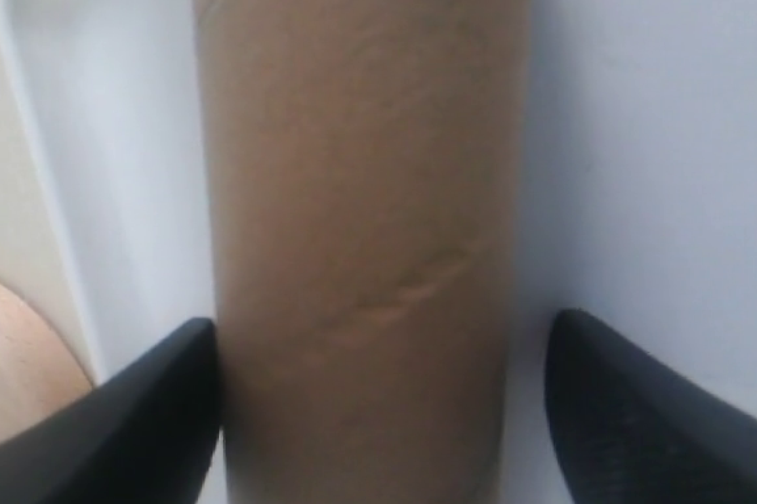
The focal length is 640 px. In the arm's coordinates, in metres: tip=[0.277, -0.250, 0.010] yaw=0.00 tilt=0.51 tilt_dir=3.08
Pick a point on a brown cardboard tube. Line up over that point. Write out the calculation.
Brown cardboard tube: at (361, 247)
Where the gripper would land: (393, 389)
Error right in the picture ≈ 0.005 m (measured in the arm's xy plane; from this camera angle, the point appears left of the landing spot)
Error up in the picture ≈ 0.036 m
Picture right, in the arm's axes = (cos(yaw), sin(yaw)) = (cos(0.00), sin(0.00)) = (1.000, 0.000)
Picture up, in the arm's axes = (-sin(yaw), cos(yaw)) = (0.000, 1.000)
Move = error right · picture right + error up · picture up = 0.005 · (1.000, 0.000) + 0.036 · (0.000, 1.000) = (0.005, 0.036) m
Target = tip + move = (0.277, -0.250) + (0.005, 0.036) = (0.282, -0.214) m
Length of the move = √(0.005² + 0.036²) = 0.036 m
Lined up before moving (within 0.02 m)? 0.036 ≥ 0.02, so no
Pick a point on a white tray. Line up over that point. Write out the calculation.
White tray: at (663, 129)
Where the gripper would land: (393, 389)
Error right in the picture ≈ 0.036 m
Error up in the picture ≈ 0.047 m
Picture right, in the arm's axes = (cos(yaw), sin(yaw)) = (cos(0.00), sin(0.00)) = (1.000, 0.000)
Picture up, in the arm's axes = (-sin(yaw), cos(yaw)) = (0.000, 1.000)
Move = error right · picture right + error up · picture up = 0.036 · (1.000, 0.000) + 0.047 · (0.000, 1.000) = (0.036, 0.047) m
Target = tip + move = (0.277, -0.250) + (0.036, 0.047) = (0.313, -0.203) m
Length of the move = √(0.036² + 0.047²) = 0.059 m
Lined up before moving (within 0.02 m)? 0.059 ≥ 0.02, so no
